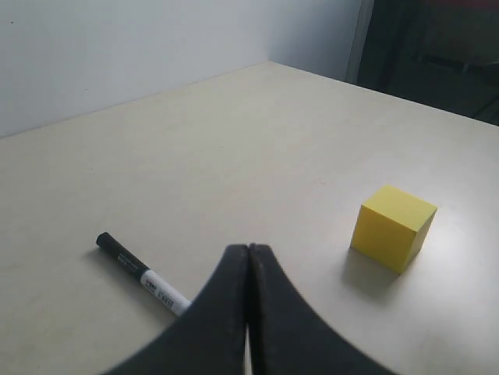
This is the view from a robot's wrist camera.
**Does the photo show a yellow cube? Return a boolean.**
True

